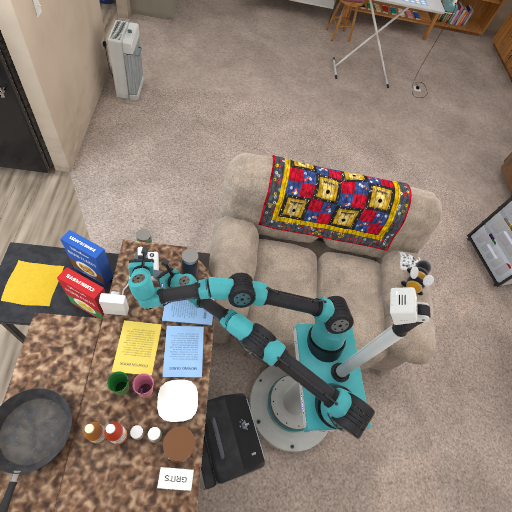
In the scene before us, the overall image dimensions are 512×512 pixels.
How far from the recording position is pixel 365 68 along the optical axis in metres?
4.607

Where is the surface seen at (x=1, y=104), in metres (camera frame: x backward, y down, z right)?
(-2.483, -0.977, -1.641)

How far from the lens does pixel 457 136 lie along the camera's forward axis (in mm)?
4221

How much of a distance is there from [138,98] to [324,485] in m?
3.544

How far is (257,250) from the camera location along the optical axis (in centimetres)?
244.8

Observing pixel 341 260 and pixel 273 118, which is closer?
pixel 341 260

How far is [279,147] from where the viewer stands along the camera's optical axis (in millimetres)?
3669

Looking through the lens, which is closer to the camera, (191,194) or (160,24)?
(191,194)

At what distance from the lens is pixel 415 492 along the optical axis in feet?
7.652

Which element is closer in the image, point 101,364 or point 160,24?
point 101,364

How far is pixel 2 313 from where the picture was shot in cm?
176.8

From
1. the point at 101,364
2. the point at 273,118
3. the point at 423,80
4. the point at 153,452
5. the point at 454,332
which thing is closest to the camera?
the point at 153,452

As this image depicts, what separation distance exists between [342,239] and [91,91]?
8.439 ft

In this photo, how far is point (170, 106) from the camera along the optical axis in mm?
3710

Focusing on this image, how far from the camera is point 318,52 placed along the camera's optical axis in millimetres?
4616

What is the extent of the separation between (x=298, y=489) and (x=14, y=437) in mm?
1570

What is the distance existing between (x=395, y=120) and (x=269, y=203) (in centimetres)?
260.4

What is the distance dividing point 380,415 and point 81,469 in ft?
6.143

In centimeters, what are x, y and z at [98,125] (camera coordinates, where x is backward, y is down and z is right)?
(-343.0, -116.2, -140.3)

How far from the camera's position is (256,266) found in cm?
240.6

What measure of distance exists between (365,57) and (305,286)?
3676 millimetres

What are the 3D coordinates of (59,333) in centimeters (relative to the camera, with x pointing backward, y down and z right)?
(-160.0, 32.2, -81.6)

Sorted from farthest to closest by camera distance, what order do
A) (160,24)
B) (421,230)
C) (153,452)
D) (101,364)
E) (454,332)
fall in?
(160,24), (454,332), (421,230), (101,364), (153,452)
